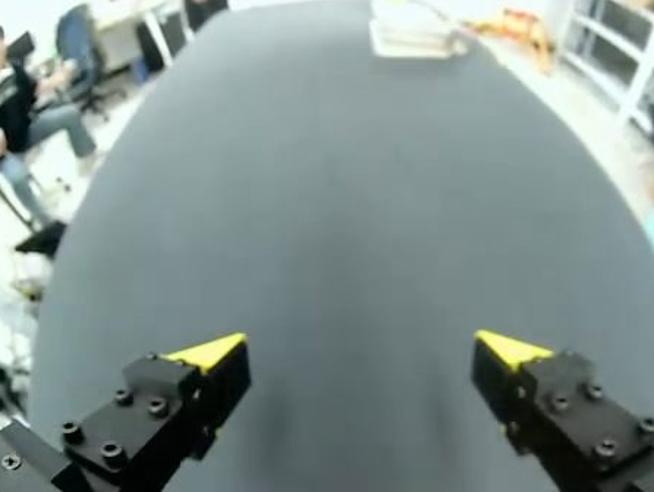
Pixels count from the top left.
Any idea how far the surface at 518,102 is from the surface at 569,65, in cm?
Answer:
About 355.0 centimetres apart.
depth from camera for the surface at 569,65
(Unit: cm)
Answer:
227.5 centimetres from the camera.
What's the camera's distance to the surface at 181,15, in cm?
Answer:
Roughly 189.5 centimetres.
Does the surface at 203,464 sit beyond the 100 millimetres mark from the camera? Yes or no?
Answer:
yes
